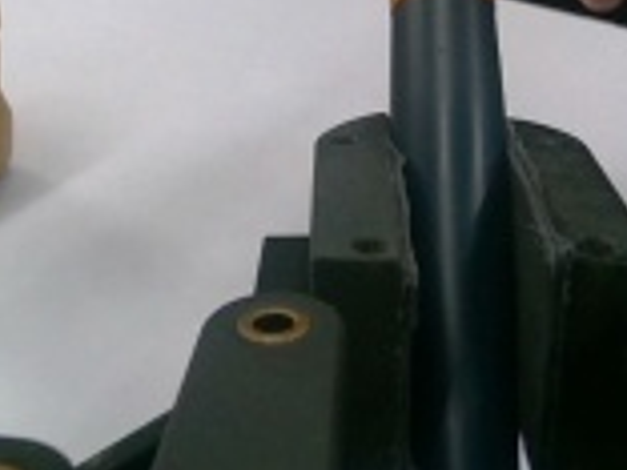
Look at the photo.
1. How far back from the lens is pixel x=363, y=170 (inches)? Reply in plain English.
The camera is separated from pixel x=363, y=170 by 3.7in.
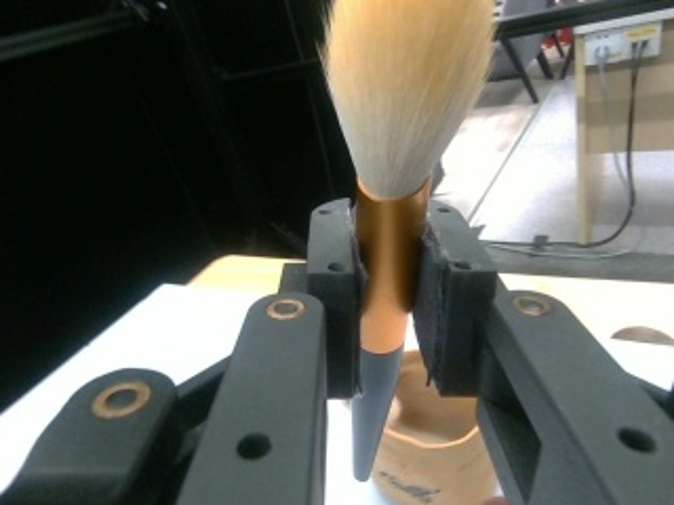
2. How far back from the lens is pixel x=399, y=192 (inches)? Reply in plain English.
The camera is separated from pixel x=399, y=192 by 3.4in.
